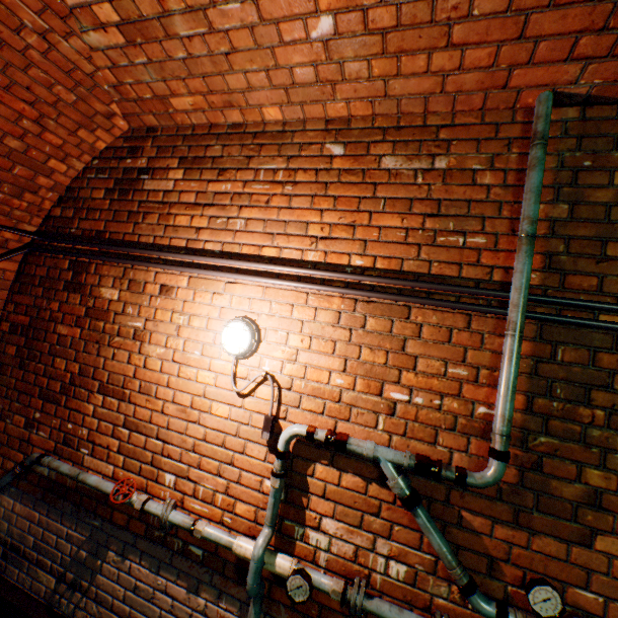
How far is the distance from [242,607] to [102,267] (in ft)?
8.48

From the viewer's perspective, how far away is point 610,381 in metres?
1.56

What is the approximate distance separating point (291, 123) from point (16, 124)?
2001 millimetres

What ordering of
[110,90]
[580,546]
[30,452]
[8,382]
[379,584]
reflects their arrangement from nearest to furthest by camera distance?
[580,546], [379,584], [110,90], [30,452], [8,382]

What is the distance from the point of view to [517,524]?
5.29ft

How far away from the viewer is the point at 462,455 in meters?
1.71

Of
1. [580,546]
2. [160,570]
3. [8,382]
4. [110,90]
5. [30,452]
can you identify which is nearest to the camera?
[580,546]

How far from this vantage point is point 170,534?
217 cm

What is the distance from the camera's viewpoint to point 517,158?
1.79m

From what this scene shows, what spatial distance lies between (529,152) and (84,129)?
10.3ft

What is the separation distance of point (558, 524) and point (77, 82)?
3.92m

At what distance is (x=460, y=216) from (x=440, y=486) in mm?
1483

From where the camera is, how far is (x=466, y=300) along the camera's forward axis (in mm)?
1792

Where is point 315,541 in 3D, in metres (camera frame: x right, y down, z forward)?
(0.04, 1.34, 1.89)

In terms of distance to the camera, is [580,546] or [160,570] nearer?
[580,546]

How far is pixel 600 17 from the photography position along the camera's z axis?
4.51 ft

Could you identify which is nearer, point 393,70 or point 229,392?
point 393,70

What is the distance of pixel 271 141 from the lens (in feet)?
7.51

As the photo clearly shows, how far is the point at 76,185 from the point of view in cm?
285

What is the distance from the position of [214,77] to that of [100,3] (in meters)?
0.66

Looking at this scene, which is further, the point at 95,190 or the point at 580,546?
the point at 95,190

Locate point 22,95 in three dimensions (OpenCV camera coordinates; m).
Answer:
(-1.97, -1.47, 2.20)

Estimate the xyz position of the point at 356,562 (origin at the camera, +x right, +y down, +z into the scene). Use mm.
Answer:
(261, 1404, 1812)
